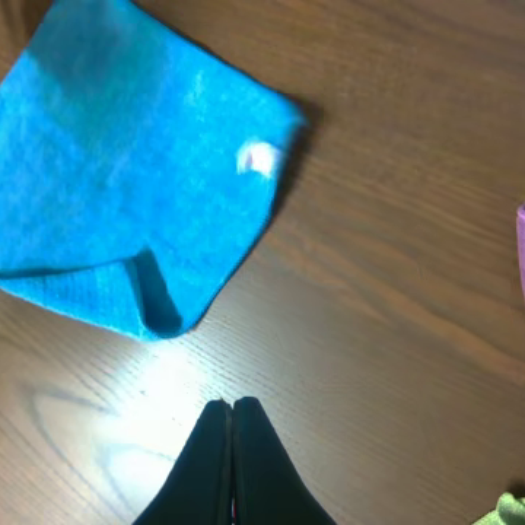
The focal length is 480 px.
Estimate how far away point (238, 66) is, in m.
0.387
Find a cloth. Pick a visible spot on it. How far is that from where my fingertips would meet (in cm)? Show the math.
Where the fingertips would meet: at (224, 434), depth ≈ 9.5 cm
Cloth: at (102, 203), depth ≈ 42.9 cm
Forward = object depth − fingertip depth = 42.9 − 9.5 = 33.4 cm
Right of the fingertips ≈ -11.1 cm
Down from the fingertips ≈ -8.7 cm
Straight-line distance = √(forward² + right² + down²) = √(33.4² + (-11.1)² + (-8.7)²) = 36.3 cm
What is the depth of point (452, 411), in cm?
32.5
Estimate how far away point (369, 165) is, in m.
0.349
